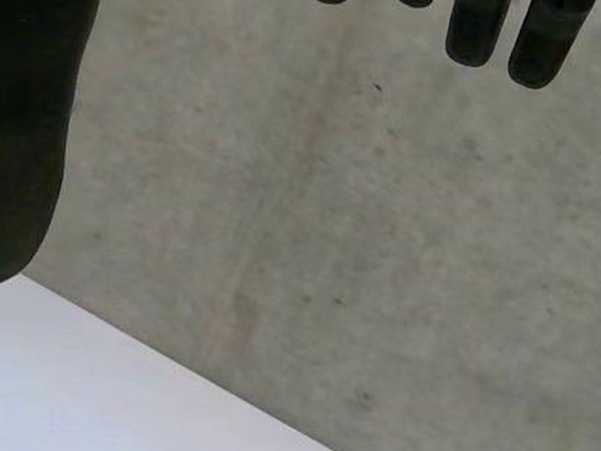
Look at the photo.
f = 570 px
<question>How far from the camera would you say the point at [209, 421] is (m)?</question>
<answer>Depth: 0.637m.</answer>
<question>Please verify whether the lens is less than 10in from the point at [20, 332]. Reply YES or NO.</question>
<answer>NO</answer>
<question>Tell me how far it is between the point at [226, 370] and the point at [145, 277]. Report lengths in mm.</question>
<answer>Close to 165mm.</answer>
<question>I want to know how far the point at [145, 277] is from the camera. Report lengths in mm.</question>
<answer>The camera is 759mm from the point at [145, 277].</answer>
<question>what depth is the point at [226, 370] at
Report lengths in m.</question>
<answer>About 0.728m from the camera.</answer>
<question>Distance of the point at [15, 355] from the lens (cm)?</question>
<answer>That's 61.1cm.</answer>
